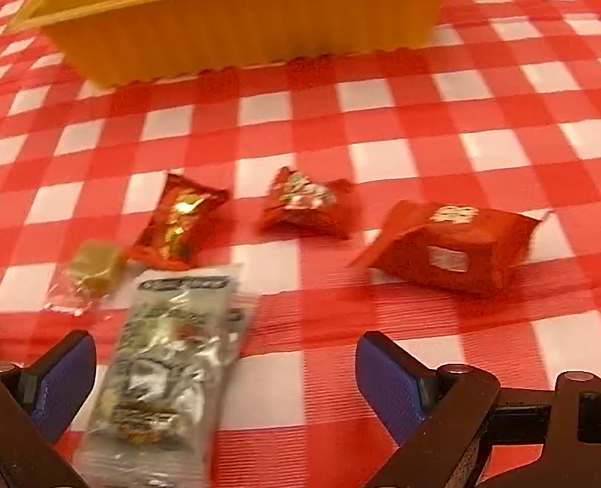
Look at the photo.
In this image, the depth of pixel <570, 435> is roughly 7.3 cm.
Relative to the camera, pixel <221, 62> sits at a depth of 32.3 cm.
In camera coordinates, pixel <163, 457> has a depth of 15.0 cm.
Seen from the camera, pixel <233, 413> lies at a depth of 18.1 cm.
